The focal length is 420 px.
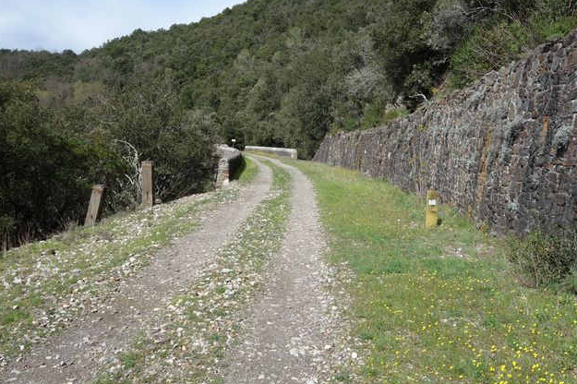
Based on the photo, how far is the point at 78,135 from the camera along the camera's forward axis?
19363 millimetres

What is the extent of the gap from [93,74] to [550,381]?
81964 mm

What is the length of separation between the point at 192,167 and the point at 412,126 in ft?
37.4

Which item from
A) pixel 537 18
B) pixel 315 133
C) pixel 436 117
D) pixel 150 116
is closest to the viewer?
pixel 537 18

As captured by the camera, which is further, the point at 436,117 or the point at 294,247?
the point at 436,117

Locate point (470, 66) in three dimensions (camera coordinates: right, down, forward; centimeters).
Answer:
(642, -445, 1475)

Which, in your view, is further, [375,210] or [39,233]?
[39,233]

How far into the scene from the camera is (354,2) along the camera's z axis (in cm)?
7412

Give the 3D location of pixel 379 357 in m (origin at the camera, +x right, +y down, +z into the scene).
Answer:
(1.01, 1.82, 4.68)

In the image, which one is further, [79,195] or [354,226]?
[79,195]

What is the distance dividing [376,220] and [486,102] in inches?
165

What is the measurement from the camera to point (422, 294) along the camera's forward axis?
6204 millimetres

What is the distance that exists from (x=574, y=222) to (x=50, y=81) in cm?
7173

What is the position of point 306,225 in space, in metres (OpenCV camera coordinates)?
(0.48, 0.91, 11.51)

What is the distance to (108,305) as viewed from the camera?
6.73 meters

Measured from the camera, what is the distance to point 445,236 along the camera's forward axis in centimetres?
959

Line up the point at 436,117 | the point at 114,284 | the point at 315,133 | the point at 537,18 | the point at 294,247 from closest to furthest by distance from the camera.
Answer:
the point at 114,284
the point at 294,247
the point at 537,18
the point at 436,117
the point at 315,133

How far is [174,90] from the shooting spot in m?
24.0

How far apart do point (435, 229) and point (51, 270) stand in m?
8.54

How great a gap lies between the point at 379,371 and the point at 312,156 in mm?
49216

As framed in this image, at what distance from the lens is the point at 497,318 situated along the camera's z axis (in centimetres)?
528

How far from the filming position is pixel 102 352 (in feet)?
17.4

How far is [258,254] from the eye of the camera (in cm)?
891
